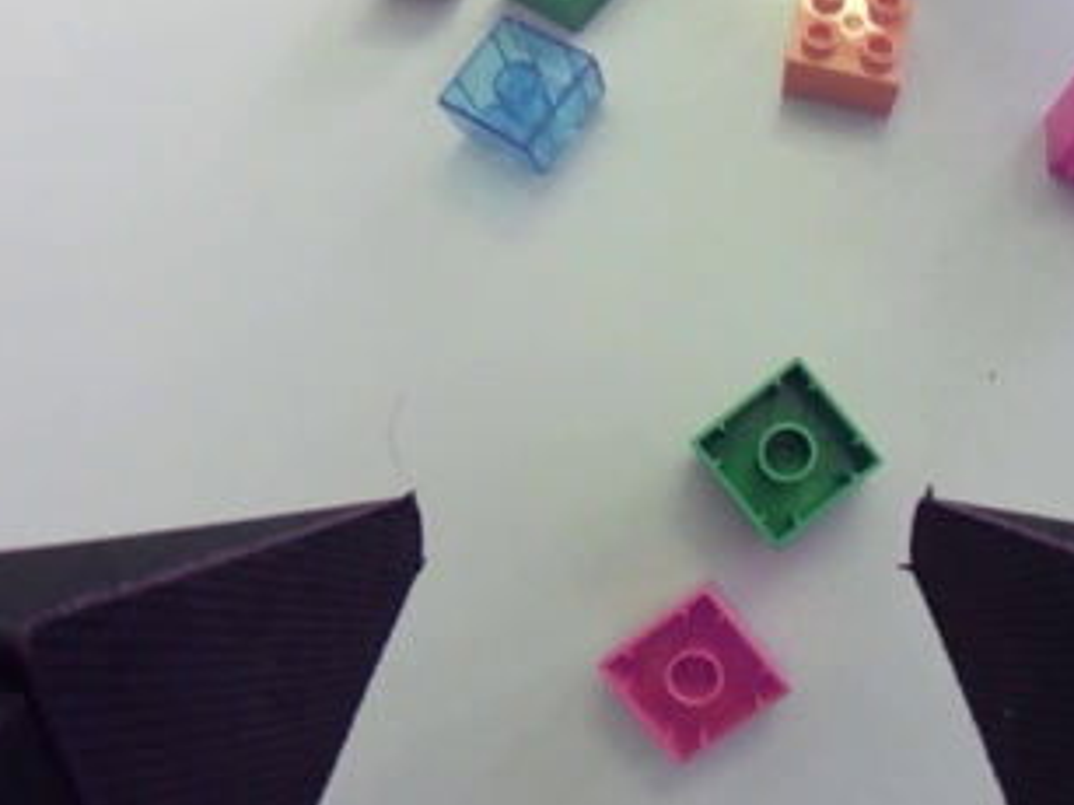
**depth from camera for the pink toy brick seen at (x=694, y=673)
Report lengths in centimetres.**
about 16.6 centimetres

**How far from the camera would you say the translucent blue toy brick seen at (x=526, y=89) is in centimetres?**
about 19.9 centimetres

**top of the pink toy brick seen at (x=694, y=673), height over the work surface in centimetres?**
about 2.2 centimetres

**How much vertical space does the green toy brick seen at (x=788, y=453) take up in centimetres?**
about 2.3 centimetres

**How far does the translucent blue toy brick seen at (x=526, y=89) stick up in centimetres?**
about 2.3 centimetres

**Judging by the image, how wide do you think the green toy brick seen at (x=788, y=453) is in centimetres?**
about 3.1 centimetres

